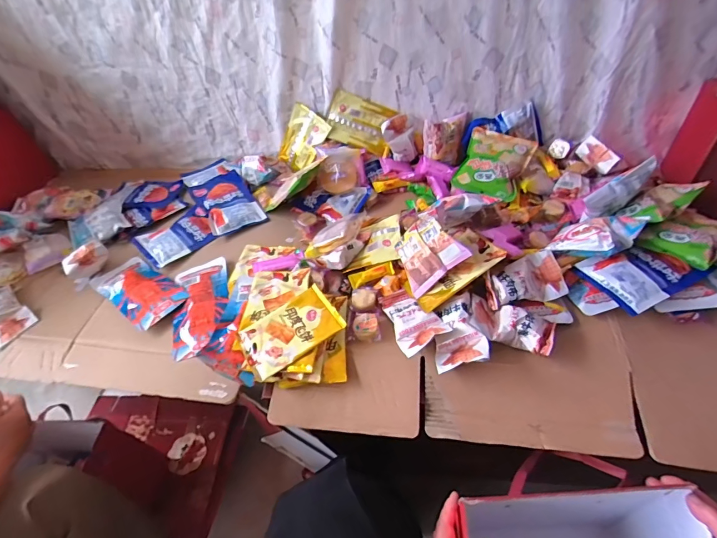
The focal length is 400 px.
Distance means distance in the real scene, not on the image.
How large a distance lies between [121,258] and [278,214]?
0.33m

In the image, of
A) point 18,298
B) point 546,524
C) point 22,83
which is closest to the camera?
point 546,524

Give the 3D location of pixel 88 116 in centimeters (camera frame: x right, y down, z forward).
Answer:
(-66.7, -37.6, 97.5)

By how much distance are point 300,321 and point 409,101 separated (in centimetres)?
53.0

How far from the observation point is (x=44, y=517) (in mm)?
514

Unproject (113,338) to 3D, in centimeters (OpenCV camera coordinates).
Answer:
(-41.9, 11.8, 67.4)

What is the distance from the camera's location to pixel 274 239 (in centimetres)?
80.7

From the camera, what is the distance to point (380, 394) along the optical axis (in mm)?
576

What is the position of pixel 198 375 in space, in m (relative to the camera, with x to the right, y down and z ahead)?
(-0.250, 0.166, 0.618)

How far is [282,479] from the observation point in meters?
0.94

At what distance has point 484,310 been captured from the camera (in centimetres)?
59.5

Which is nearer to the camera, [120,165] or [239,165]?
[239,165]

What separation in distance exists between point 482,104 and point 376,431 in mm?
679

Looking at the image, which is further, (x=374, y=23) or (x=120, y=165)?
(x=120, y=165)

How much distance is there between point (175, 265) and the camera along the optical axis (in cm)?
77.4

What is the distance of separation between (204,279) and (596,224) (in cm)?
67.2

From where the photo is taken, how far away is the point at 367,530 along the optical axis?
1.444 ft

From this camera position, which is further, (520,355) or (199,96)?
(199,96)

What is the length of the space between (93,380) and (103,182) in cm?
66.6

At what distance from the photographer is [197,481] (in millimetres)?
857

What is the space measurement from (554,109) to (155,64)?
2.795ft

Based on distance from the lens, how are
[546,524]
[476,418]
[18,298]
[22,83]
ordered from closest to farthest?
[476,418] → [546,524] → [18,298] → [22,83]

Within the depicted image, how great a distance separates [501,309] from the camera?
0.59 metres
